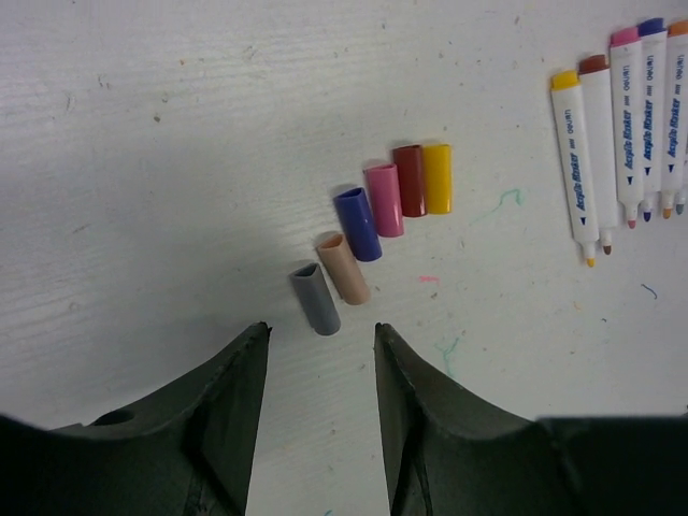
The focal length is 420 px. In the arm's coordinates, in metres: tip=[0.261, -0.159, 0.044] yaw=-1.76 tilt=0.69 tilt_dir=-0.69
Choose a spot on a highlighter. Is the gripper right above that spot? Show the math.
Highlighter: at (567, 91)
Where the gripper would land: (303, 302)
Offset right in the image ≈ 0.134 m
Offset up in the image ≈ 0.092 m
Image right, in the arm's axes = (cos(yaw), sin(yaw)) = (cos(-1.76), sin(-1.76)) = (-0.188, -0.982)
Image up, in the arm's axes = (-sin(yaw), cos(yaw)) = (0.982, -0.188)
Move = offset right · image right + offset up · image up = 0.134 · (-0.188, -0.982) + 0.092 · (0.982, -0.188) = (0.065, -0.149) m
New position = tip + move = (0.261, -0.159) + (0.065, -0.149) = (0.326, -0.308) m
Distance to move = √(0.065² + (-0.149)²) = 0.163 m
Lined up (within 0.02 m)? 0.163 ≥ 0.02, so no
